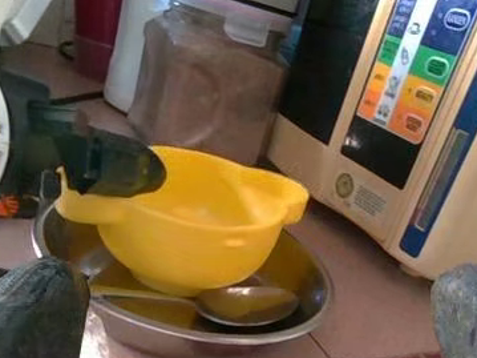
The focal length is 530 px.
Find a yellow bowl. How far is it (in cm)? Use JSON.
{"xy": [191, 236], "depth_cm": 25.0}
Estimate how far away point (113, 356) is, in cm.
24.0
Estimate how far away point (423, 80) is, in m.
0.359
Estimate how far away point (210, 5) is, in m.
0.433
